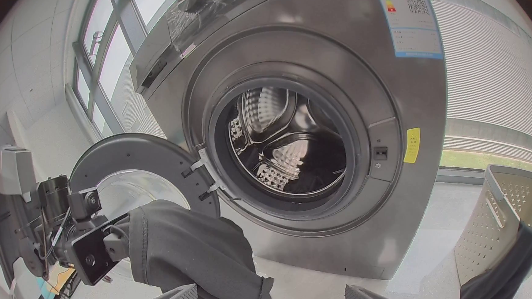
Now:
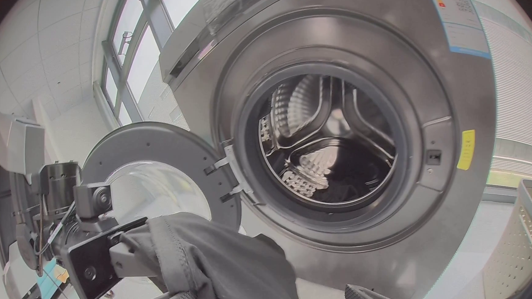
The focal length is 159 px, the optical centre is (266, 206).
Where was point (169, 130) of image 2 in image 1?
[146, 140]
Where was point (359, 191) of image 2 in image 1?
[324, 181]
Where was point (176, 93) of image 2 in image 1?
[149, 102]
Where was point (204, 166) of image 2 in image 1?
[181, 169]
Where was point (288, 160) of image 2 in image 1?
[261, 154]
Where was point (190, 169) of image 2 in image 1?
[169, 174]
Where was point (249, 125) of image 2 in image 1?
[218, 130]
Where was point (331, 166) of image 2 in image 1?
[303, 157]
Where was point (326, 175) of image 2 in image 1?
[299, 166]
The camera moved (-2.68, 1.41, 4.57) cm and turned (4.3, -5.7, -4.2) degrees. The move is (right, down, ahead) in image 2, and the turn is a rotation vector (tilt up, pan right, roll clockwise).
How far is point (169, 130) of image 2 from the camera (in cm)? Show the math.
In image 1: (146, 140)
Lens distortion: too large to triangulate
Depth ~ 27.8 cm
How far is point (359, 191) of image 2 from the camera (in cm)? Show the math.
In image 1: (324, 181)
Lens distortion: too large to triangulate
Depth ~ 37.9 cm
